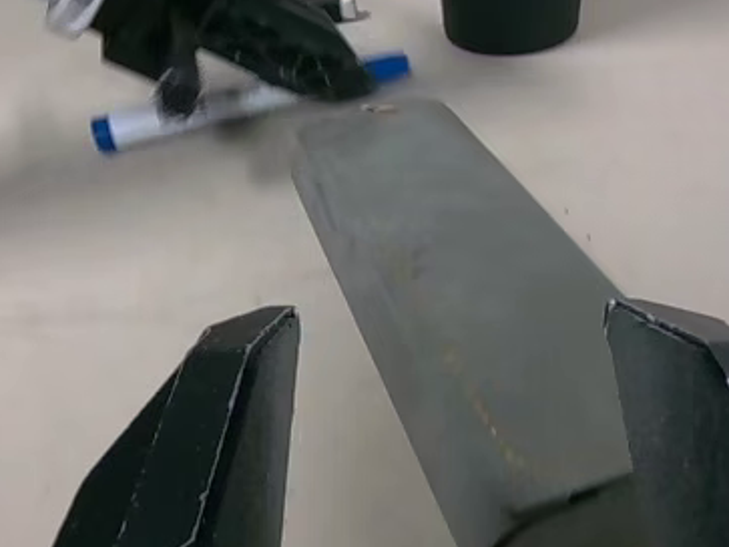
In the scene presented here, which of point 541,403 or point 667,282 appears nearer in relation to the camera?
point 541,403

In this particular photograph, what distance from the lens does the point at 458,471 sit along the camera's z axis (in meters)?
0.14

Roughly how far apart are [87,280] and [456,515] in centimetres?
16.1

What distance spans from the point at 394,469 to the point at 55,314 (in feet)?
0.41

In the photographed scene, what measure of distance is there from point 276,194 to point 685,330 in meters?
0.20

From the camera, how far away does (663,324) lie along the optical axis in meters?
0.09

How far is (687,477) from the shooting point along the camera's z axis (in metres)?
0.08

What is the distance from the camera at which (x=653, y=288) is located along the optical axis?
0.707 ft

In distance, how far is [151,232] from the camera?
0.27 m

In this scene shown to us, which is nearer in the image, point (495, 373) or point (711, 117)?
point (495, 373)

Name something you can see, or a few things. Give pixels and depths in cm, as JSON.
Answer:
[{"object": "closed grey oblong case", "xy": [456, 324], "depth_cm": 17.4}]

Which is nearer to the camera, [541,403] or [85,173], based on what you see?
[541,403]

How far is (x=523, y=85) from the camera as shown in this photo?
1.031ft

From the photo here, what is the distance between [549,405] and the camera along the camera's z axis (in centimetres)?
15.0

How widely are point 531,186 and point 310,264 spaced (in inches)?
3.08

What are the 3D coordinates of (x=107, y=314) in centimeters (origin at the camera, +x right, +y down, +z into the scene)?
(-7.8, 1.3, 24.1)

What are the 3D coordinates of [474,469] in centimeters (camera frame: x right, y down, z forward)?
(2.0, 3.5, 14.3)

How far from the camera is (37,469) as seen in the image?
198 millimetres
